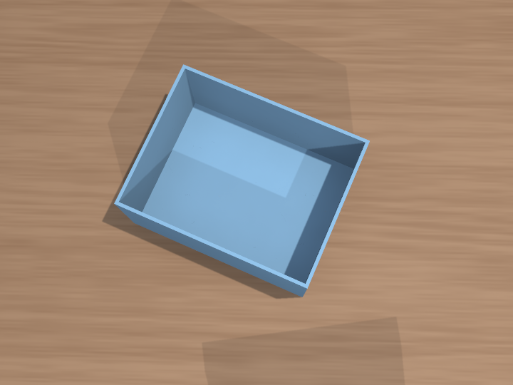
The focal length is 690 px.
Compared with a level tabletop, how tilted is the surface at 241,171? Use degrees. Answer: 0 deg.
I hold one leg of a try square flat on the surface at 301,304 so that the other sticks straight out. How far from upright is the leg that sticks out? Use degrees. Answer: 0 deg.
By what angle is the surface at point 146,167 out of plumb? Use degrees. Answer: 0 deg.
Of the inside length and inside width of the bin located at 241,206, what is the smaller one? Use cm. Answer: 12.3 cm.
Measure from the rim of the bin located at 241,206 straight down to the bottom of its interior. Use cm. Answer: 8.0 cm.
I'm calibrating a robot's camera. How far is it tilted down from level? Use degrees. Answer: 77 deg.
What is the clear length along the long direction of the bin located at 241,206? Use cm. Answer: 16.0 cm.
